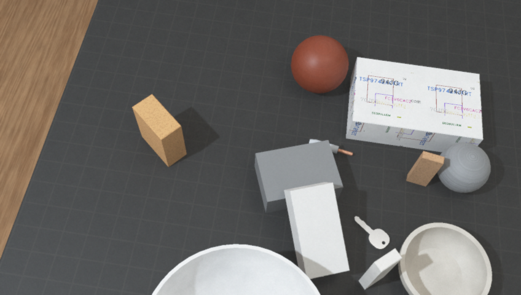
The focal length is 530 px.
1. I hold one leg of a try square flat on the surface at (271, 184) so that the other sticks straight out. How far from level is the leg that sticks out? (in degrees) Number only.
90
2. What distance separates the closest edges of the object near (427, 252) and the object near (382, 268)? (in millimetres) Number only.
10
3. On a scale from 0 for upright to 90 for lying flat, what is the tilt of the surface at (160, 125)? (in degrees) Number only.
90
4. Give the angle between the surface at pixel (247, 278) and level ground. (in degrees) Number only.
58
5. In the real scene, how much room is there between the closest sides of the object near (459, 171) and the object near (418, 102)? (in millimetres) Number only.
3
